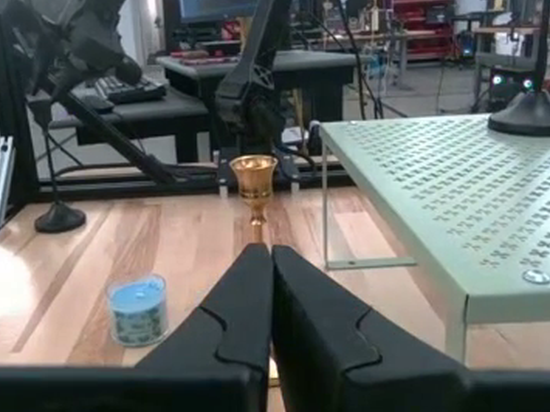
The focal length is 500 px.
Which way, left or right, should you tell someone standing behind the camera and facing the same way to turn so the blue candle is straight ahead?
left
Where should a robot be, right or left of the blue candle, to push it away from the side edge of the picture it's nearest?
left
